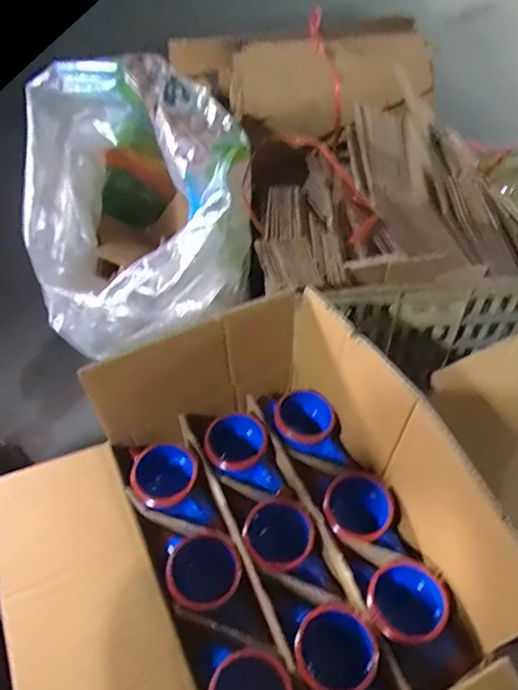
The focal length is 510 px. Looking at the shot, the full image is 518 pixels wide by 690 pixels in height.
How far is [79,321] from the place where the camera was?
32.85 inches

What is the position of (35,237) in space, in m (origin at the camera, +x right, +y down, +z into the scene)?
(-0.359, -0.173, 0.817)

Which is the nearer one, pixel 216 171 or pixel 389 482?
pixel 389 482

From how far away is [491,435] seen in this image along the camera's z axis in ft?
2.29

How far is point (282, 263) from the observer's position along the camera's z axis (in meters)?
0.71

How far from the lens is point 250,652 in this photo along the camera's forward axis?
0.49m

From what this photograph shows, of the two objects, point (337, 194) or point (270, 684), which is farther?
point (337, 194)

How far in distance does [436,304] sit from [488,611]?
1.524ft

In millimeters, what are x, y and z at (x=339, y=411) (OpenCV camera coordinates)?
(110, 90, 690)

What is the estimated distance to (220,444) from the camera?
0.69m

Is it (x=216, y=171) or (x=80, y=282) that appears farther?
(x=80, y=282)

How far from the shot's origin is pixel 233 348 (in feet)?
2.13

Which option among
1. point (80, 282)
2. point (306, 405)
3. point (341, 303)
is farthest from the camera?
point (80, 282)

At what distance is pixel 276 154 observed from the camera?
32.41 inches

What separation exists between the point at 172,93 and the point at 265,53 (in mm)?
321

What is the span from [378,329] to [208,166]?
0.38 m

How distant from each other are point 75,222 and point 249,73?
0.42 metres

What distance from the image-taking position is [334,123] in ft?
3.23

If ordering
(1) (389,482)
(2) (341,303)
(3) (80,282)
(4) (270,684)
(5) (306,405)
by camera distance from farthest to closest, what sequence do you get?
(3) (80,282) → (2) (341,303) → (5) (306,405) → (1) (389,482) → (4) (270,684)

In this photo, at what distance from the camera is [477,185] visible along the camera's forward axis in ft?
2.13

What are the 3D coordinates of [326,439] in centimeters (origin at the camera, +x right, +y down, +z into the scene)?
(9.0, 12.7, 67.8)

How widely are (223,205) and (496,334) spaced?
0.52m

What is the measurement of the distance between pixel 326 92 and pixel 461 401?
629mm
